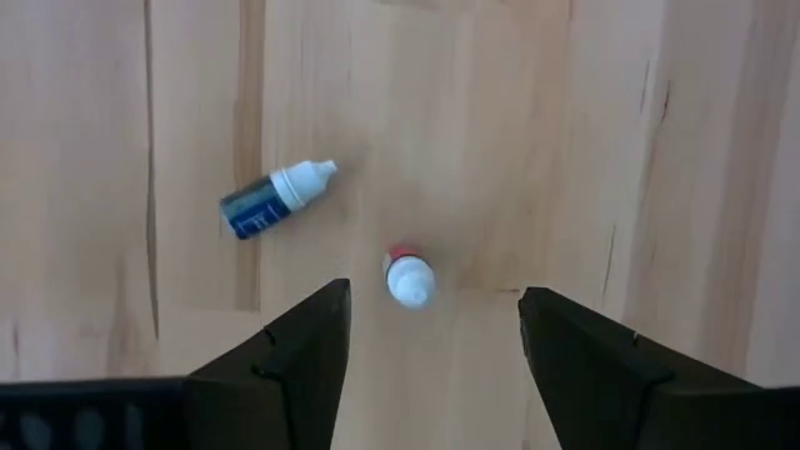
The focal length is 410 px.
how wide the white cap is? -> The real width of the white cap is roughly 2.0 cm.
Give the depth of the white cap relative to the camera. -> In this image, the depth of the white cap is roughly 15.1 cm.
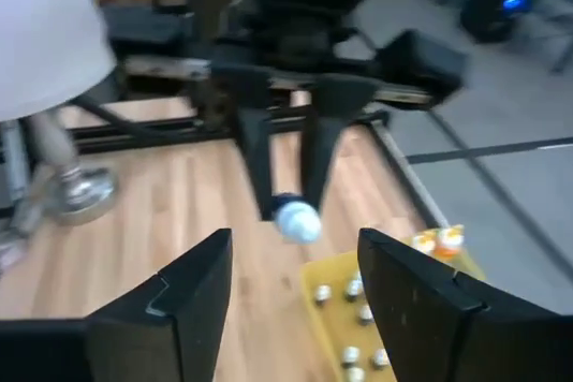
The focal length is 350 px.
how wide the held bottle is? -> The real width of the held bottle is roughly 1.9 cm.
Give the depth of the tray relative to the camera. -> In this image, the depth of the tray is roughly 52.0 cm.
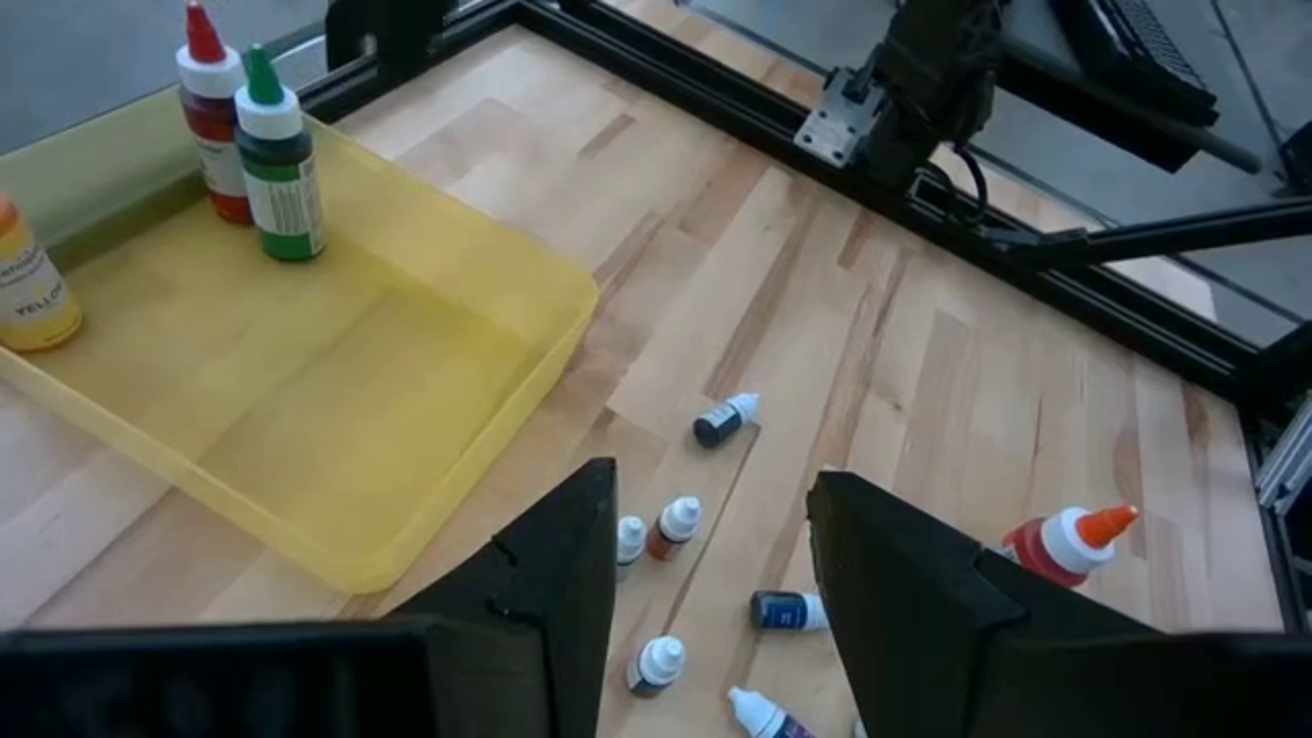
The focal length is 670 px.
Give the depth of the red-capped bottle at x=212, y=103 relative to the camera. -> In this image, the depth of the red-capped bottle at x=212, y=103 is roughly 32.7 cm.
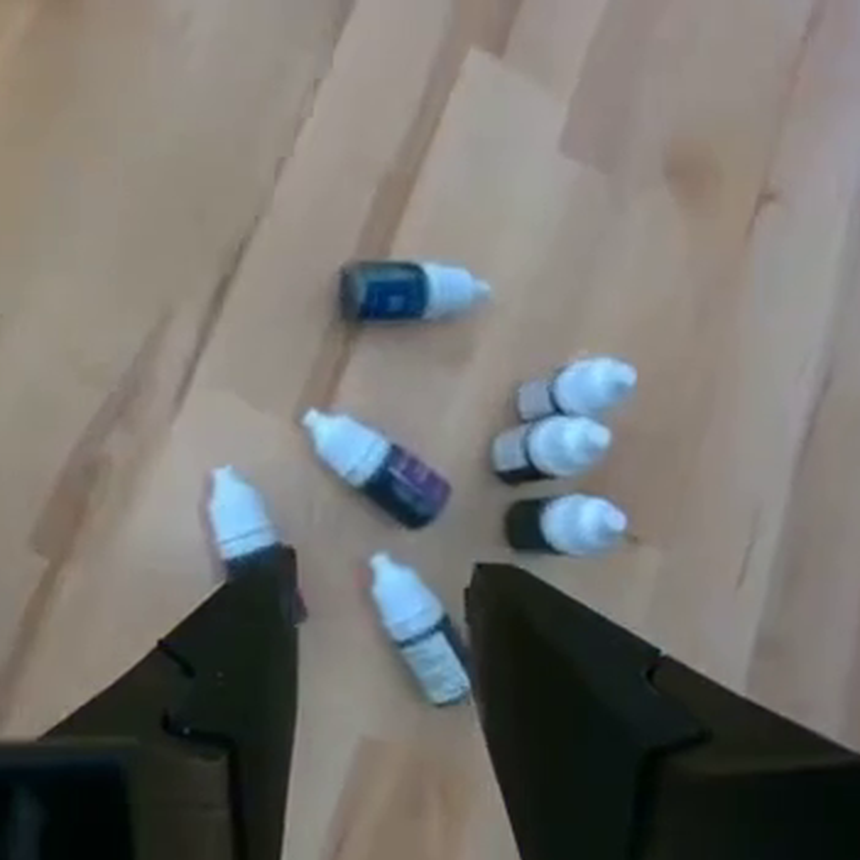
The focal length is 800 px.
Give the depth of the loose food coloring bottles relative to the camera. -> In this image, the depth of the loose food coloring bottles is roughly 23.4 cm.
